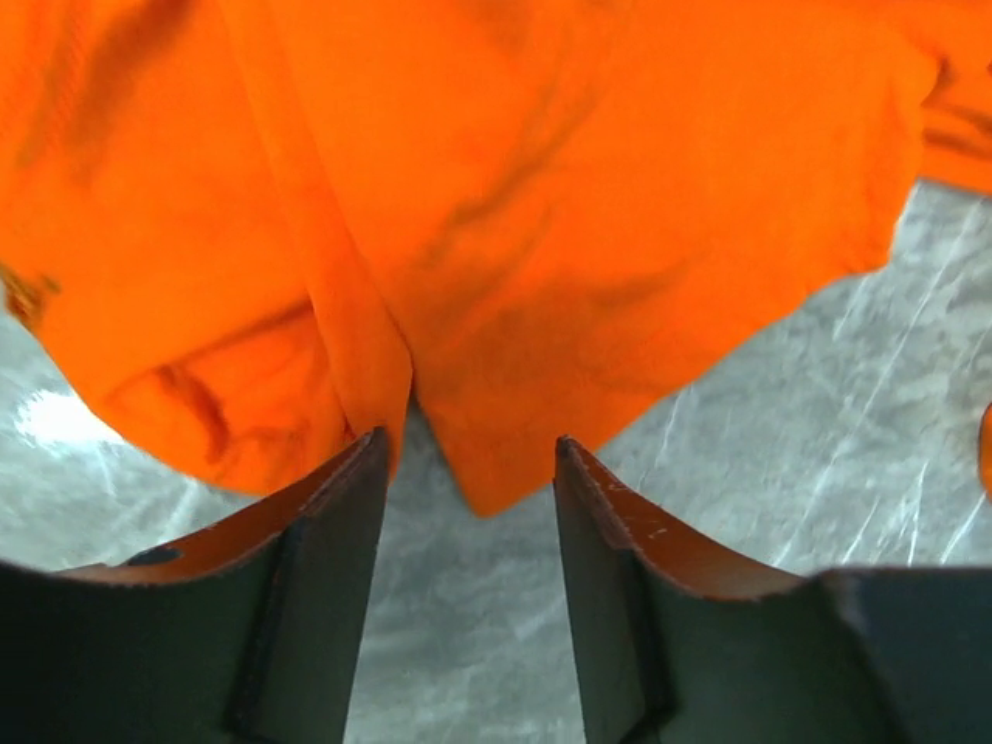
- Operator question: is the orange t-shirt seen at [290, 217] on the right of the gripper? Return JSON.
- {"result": false}
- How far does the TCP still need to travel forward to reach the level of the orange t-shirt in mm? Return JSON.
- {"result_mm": 38}
